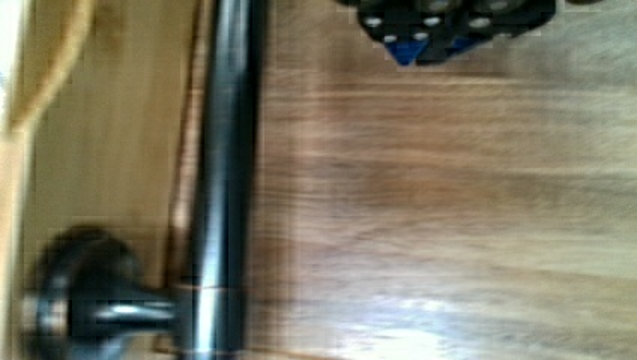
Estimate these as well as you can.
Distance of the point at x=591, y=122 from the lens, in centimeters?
Approx. 20.4 centimeters

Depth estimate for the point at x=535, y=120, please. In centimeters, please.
Approx. 20.8 centimeters

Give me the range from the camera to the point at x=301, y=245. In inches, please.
Approx. 8.5 inches

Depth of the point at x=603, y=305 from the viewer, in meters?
Approx. 0.189 meters

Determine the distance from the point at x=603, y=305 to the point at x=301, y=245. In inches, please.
Approx. 5.1 inches

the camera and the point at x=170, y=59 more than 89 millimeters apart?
Yes

